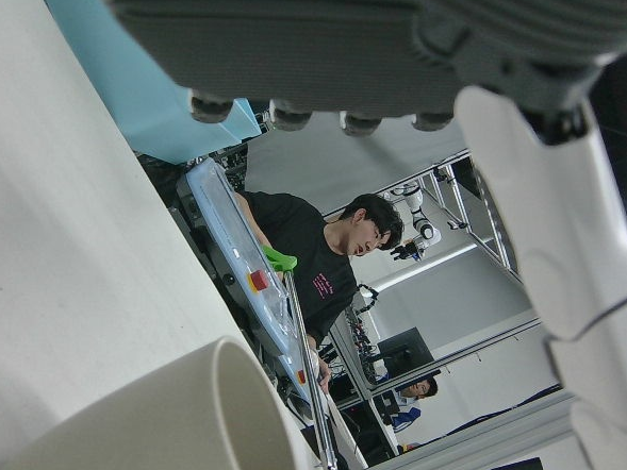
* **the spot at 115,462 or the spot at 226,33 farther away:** The spot at 115,462
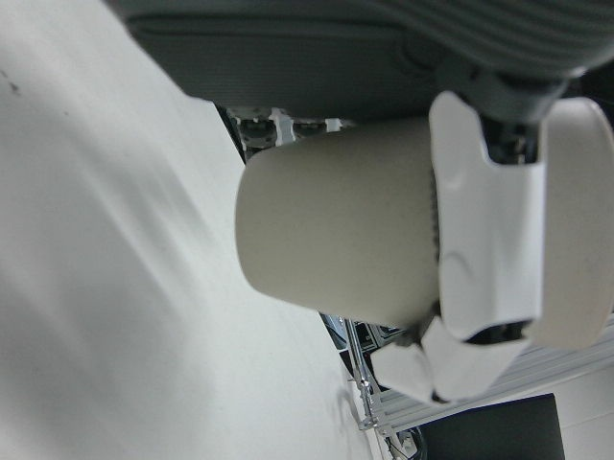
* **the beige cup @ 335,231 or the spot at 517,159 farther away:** The beige cup @ 335,231
